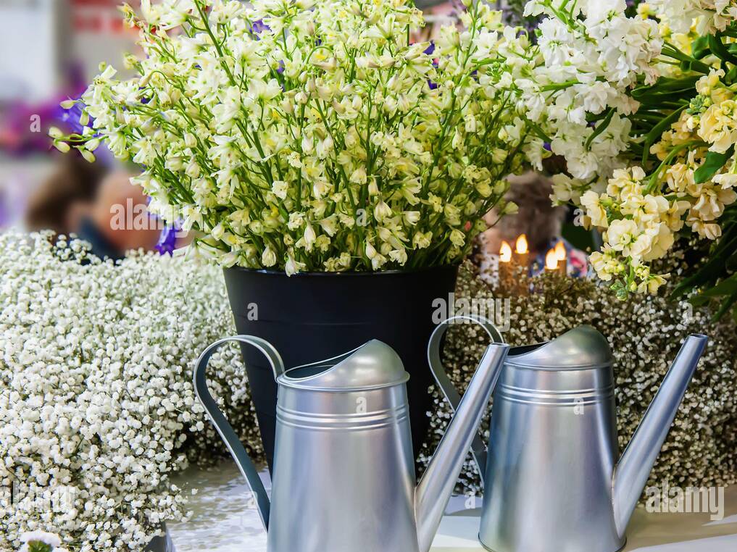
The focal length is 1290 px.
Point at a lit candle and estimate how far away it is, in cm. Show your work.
Position in the image: (514, 266)
Opposite edges: (512, 293), (521, 234)
Apparent span = √((521 - 512)² + (293 - 234)²) = 60 px
Physical span ≈ 6.5 cm
Distance = focal length × physical span / apparent span = 1290 × 6.5 / 60 = 139.8 cm
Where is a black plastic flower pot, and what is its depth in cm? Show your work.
Position in the image: (338, 326)
Opposite edges: (235, 328), (432, 322)
Apparent span = √((432 - 235)² + (328 - 322)²) = 197 px
Physical span ≈ 18.6 cm
Distance = focal length × physical span / apparent span = 1290 × 18.6 / 197 = 121.8 cm
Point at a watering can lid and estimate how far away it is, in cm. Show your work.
Position in the image: (351, 370)
Opposite edges: (278, 381), (401, 363)
Apparent span = √((401 - 278)² + (381 - 363)²) = 124 px
Physical span ≈ 10.6 cm
Distance = focal length × physical span / apparent span = 1290 × 10.6 / 124 = 110.3 cm
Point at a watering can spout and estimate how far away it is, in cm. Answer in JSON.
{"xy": [455, 447], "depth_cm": 114.9}
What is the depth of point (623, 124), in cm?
123.2
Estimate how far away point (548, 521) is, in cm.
117.7
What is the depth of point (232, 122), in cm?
110.9
